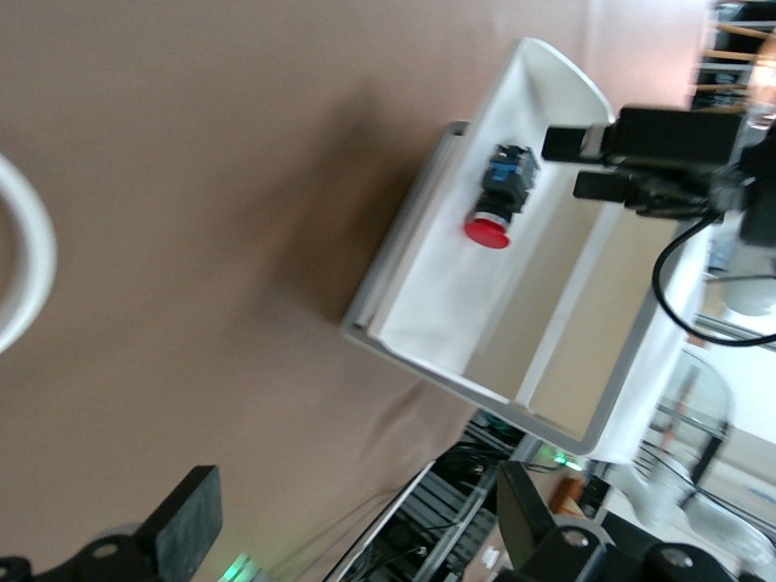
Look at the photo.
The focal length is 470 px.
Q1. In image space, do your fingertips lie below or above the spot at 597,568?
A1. above

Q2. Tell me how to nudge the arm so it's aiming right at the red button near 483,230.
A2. 91 millimetres to the right; 98 millimetres up

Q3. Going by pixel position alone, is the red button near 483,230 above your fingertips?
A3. yes

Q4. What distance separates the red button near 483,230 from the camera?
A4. around 418 millimetres

